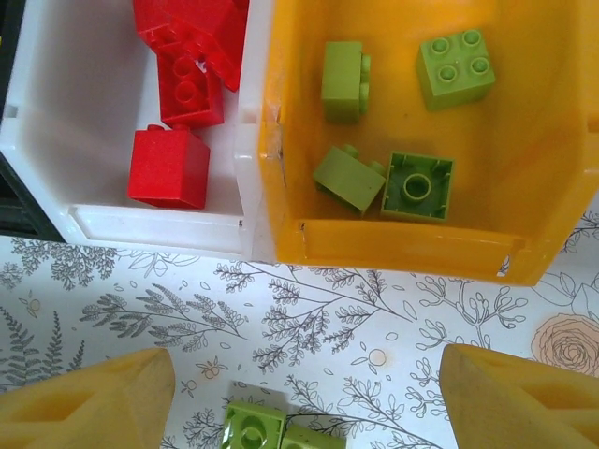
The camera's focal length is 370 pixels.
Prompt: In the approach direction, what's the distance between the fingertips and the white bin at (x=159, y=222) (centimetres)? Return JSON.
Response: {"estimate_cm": 9.7}

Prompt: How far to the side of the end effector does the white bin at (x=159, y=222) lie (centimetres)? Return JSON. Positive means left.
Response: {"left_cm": 7.2}

